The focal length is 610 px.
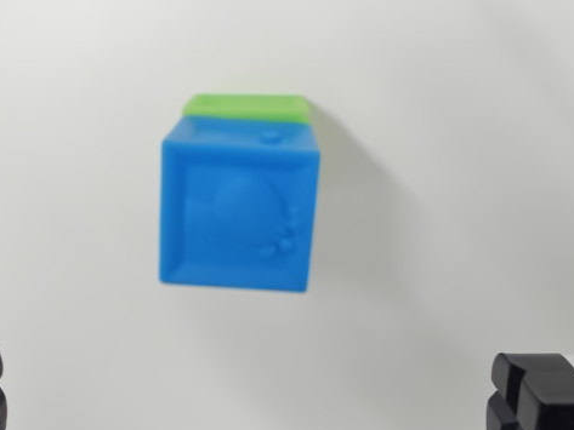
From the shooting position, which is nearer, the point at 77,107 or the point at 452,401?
the point at 77,107

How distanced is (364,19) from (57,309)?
0.220 m

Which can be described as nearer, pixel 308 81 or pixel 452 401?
pixel 308 81

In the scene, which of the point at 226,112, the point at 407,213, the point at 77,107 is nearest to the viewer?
the point at 226,112

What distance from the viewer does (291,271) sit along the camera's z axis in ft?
0.722

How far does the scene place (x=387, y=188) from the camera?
31.9cm

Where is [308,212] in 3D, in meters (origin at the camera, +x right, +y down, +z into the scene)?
(0.008, -0.001, 0.214)

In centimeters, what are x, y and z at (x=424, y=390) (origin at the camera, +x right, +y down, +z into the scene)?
(7.7, 9.9, 35.4)

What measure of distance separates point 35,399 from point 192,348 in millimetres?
95

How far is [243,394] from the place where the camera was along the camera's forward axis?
0.350 m

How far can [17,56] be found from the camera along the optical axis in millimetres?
291

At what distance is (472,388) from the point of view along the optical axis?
13.97 inches

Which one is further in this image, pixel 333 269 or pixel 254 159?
pixel 333 269

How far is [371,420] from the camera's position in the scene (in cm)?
35.8

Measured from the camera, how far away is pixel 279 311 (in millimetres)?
337

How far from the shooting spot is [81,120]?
302 mm

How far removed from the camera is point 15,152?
0.305 metres

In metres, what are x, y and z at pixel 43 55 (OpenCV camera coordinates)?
(-0.118, -0.077, 0.292)

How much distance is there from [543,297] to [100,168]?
24.4cm

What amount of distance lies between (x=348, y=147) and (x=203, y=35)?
90 millimetres

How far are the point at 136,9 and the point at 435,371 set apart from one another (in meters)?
0.249

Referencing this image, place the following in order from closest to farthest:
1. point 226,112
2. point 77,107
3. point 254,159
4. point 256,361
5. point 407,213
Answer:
point 254,159
point 226,112
point 77,107
point 407,213
point 256,361

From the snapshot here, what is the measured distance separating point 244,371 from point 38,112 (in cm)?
17.7
